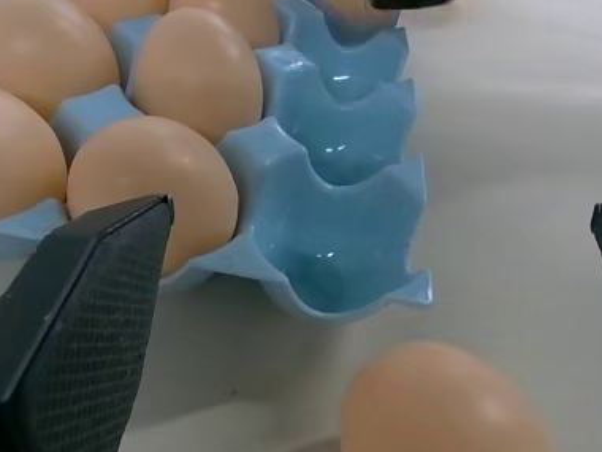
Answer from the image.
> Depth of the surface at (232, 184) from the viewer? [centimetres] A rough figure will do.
16 cm
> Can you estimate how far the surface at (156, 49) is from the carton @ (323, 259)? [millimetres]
79 mm
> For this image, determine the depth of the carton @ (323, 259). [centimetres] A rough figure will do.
17 cm
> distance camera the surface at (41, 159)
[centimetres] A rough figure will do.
16 cm
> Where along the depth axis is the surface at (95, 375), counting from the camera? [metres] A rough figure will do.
0.07 m
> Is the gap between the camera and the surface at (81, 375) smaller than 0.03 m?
Nope
